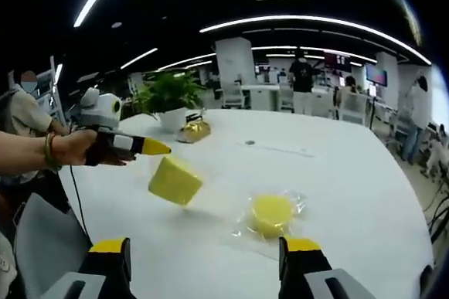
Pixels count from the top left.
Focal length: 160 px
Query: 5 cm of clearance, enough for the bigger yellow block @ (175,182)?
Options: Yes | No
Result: No
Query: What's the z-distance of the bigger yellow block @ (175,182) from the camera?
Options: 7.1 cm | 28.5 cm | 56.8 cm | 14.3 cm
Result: 28.5 cm
